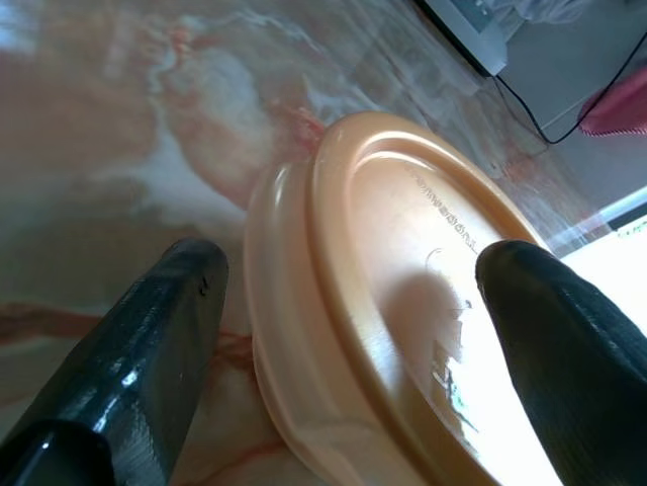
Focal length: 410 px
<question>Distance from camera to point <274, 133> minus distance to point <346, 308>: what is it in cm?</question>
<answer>12.5</answer>
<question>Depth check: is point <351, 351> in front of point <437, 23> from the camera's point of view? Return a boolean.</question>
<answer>true</answer>
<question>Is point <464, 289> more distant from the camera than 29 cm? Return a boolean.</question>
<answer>false</answer>
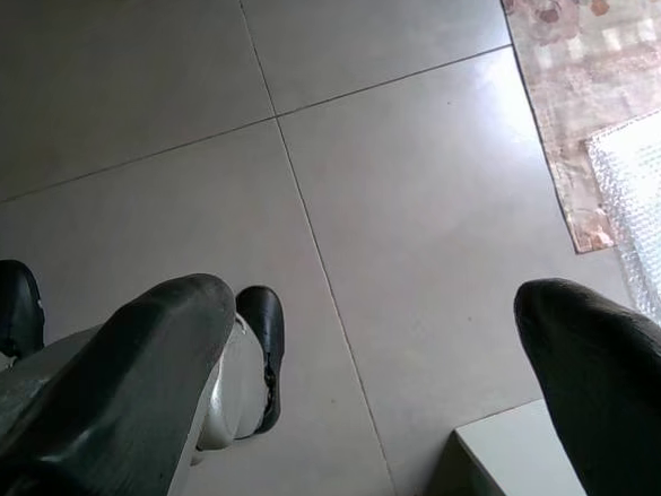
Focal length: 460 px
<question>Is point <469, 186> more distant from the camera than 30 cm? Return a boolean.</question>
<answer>true</answer>
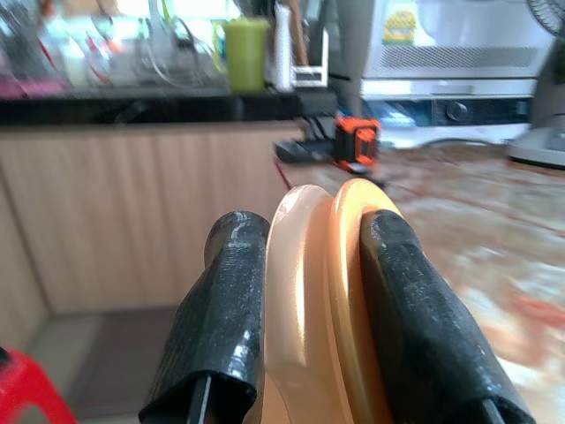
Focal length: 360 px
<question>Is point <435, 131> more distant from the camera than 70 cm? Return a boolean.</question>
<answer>true</answer>
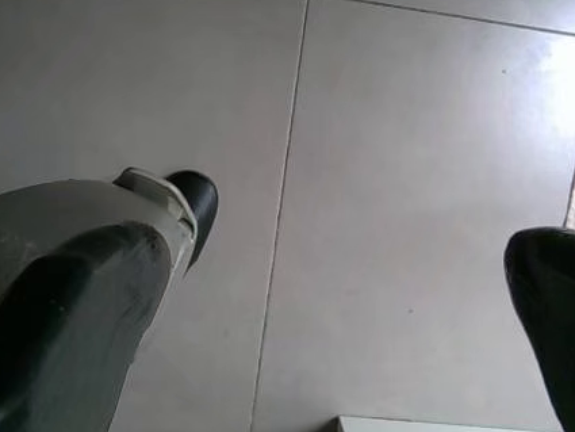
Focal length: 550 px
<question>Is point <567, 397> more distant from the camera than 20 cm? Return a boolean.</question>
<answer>false</answer>
